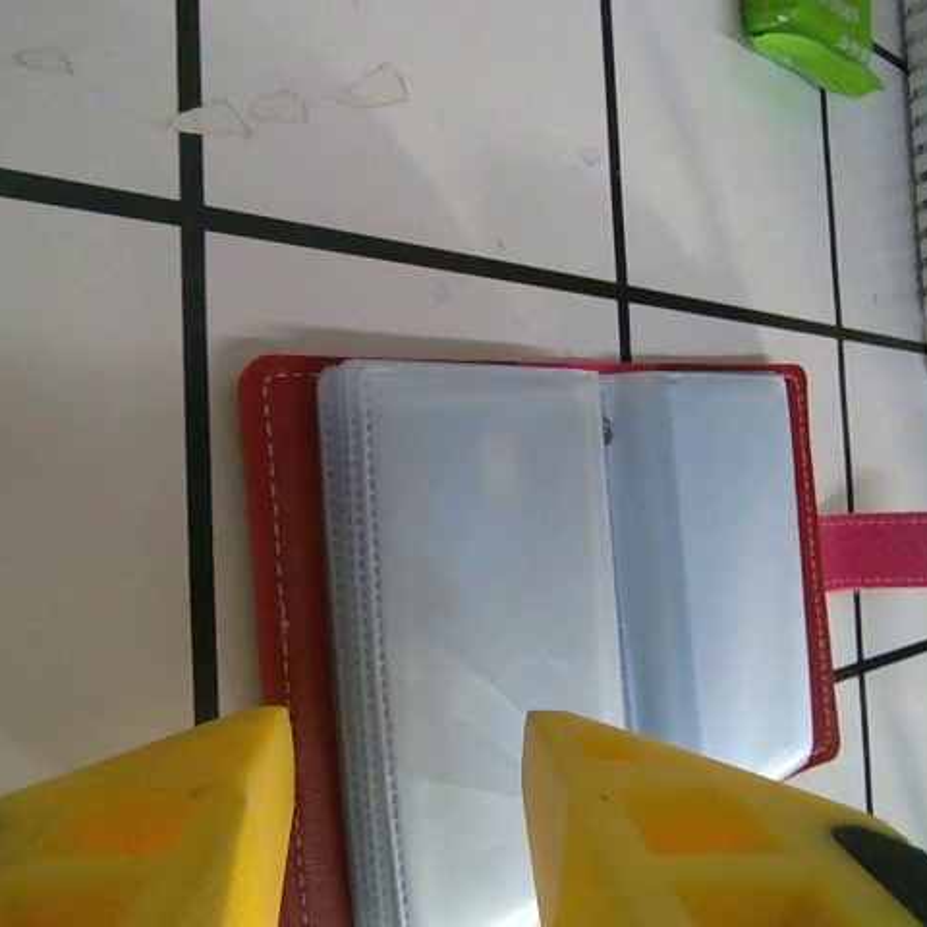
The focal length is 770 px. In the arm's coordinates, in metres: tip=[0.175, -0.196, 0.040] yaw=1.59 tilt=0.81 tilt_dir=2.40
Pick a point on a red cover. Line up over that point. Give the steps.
Red cover: at (275, 385)
Spot straight below the gripper: (302, 707)
Error right in the image ≈ -0.006 m
Error up in the image ≈ 0.048 m
Image right, in the arm's axes = (cos(yaw), sin(yaw)) = (cos(1.59), sin(1.59)) = (-0.019, 1.000)
Image up, in the arm's axes = (-sin(yaw), cos(yaw)) = (-1.000, -0.019)
Move = error right × image right + error up × image up = -0.006 × (-0.019, 1.000) + 0.048 × (-1.000, -0.019) = (-0.048, -0.007) m
Goal = tip + move = (0.175, -0.196) + (-0.048, -0.007) = (0.127, -0.203) m
Length of the move = √((-0.048)² + (-0.007)²) = 0.049 m
Lined up before the move (within 0.02 m)? 0.049 ≥ 0.02, so no
